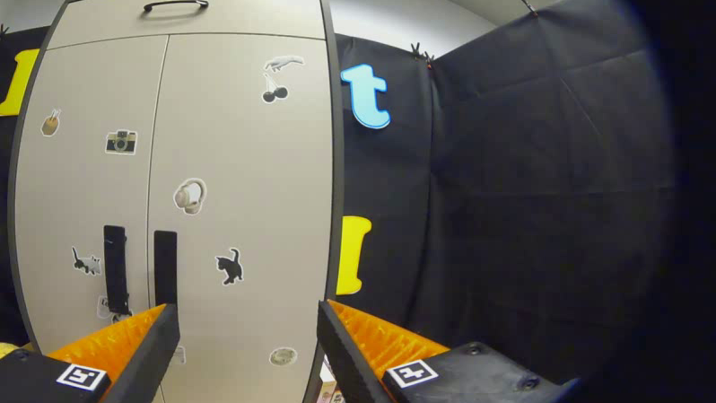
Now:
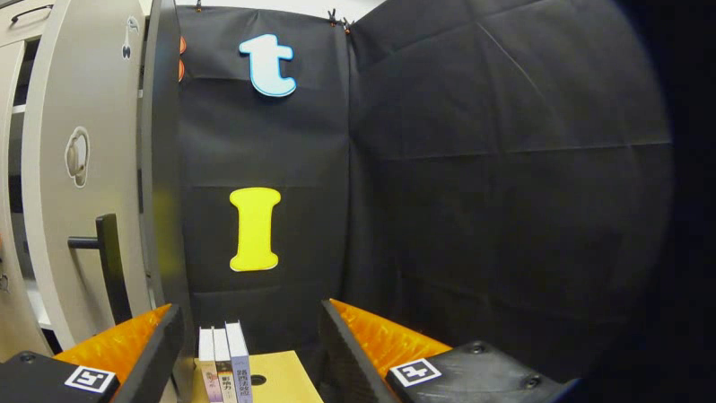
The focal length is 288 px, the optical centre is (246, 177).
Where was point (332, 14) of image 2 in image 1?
[416, 48]
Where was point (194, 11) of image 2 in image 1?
hidden
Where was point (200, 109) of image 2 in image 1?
hidden
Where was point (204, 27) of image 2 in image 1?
hidden
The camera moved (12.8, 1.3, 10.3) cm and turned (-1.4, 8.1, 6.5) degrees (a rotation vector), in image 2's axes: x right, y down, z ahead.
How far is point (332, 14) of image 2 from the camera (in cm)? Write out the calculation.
Same point in image 1: (416, 48)
Lens distortion: too large to triangulate
Depth ≈ 83.6 cm
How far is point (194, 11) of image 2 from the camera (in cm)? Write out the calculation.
Same point in image 1: hidden, so can't triangulate
Depth ≈ 72.0 cm
